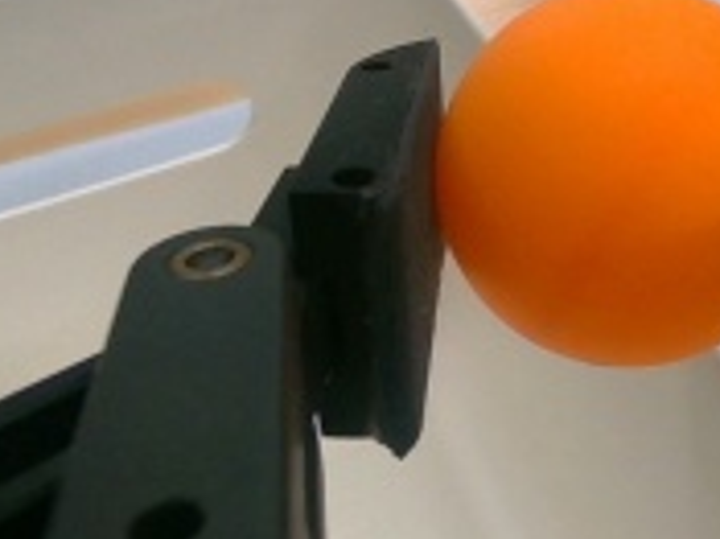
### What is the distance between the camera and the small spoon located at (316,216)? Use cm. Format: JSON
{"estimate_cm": null}

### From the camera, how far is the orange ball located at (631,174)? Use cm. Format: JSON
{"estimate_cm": 8.8}

